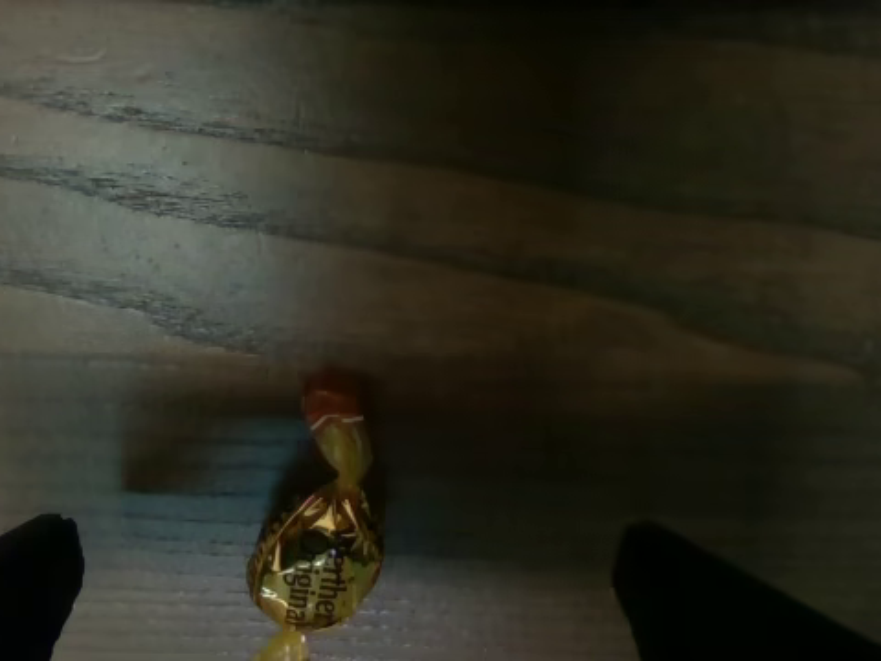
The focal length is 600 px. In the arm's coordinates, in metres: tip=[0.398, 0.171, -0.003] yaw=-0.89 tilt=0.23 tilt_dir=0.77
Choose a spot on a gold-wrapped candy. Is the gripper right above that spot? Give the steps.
Gold-wrapped candy: pixel (318, 548)
Going straight down, the gripper lands at: (354, 520)
Error right in the image ≈ -0.006 m
Error up in the image ≈ -0.003 m
Image right, in the arm's axes = (cos(yaw), sin(yaw)) = (cos(-0.89), sin(-0.89)) = (0.629, -0.777)
Image up, in the arm's axes = (-sin(yaw), cos(yaw)) = (0.777, 0.629)
Move = error right * image right + error up * image up = -0.006 * (0.629, -0.777) + (-0.003) * (0.777, 0.629) = (-0.006, 0.003) m
Goal = tip + move = (0.398, 0.171) + (-0.006, 0.003) = (0.392, 0.174) m
Length of the move = sqrt((-0.006)^2 + 0.003^2) = 0.007 m
Lined up (within 0.02 m)? 0.007 < 0.02, so yes
